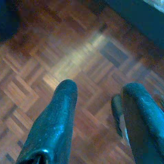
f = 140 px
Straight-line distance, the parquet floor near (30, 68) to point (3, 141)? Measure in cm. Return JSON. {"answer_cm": 41.6}
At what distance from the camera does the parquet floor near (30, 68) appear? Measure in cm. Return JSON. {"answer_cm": 71.7}
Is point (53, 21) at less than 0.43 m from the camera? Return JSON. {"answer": false}
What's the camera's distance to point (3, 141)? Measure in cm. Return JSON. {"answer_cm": 75.0}
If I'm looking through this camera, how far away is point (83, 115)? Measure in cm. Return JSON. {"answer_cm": 66.9}
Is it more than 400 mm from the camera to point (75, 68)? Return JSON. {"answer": true}
